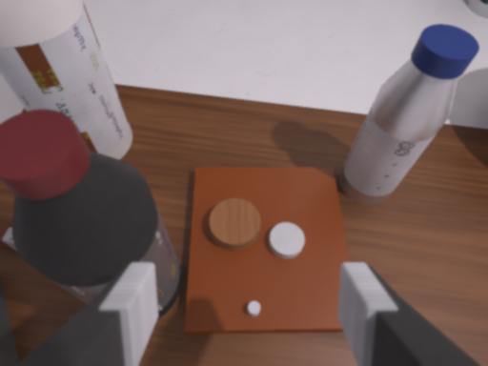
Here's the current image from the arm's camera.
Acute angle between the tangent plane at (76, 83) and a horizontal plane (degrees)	90
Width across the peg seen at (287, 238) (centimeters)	2.5
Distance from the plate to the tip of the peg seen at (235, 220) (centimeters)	1.2
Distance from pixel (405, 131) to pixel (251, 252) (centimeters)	13.1
